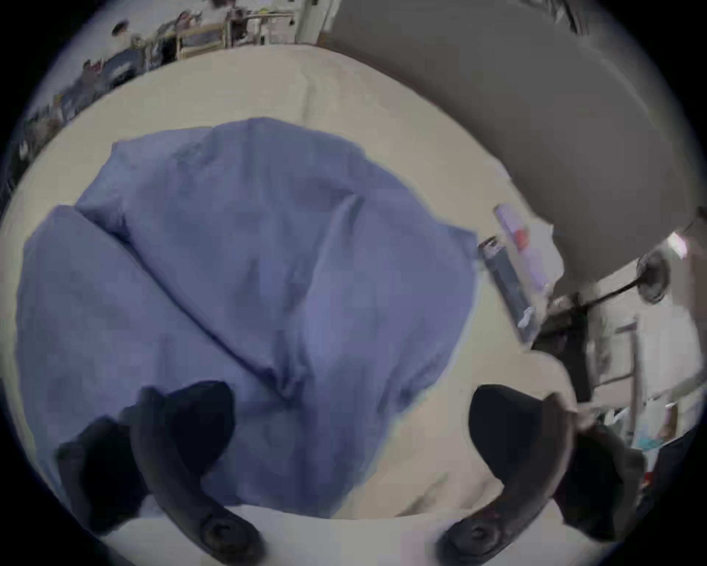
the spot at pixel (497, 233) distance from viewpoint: 266 mm
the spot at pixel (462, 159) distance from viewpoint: 323 mm
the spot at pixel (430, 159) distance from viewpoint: 268 mm
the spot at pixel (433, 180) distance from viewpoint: 246 mm
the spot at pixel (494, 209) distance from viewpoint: 292 mm
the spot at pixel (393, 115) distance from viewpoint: 295 mm
